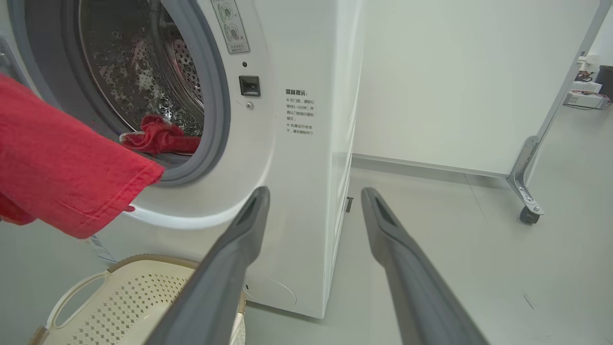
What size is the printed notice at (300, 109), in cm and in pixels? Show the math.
Actual size ≈ 4.5 cm
Edge pixels: (300, 89), (300, 135)
Apparent size = 135 - 89 = 46 px
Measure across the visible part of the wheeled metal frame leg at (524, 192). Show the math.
Actual size ≈ 23.9 cm
Edge pixels: (522, 147), (526, 222)
Apparent size = sqrt((526 - 522)^2 + (222 - 147)^2) = 75 px
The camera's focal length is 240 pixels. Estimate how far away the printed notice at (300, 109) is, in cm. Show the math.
Depth = focal length * actual size / apparent size = 240 * 4.5 / 46 = 23.5 cm
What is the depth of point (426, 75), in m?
0.69
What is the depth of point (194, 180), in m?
0.34
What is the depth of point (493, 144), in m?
0.76
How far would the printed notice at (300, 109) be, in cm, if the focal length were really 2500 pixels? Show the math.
Depth = focal length * actual size / apparent size = 2500 * 4.5 / 46 = 244.6 cm
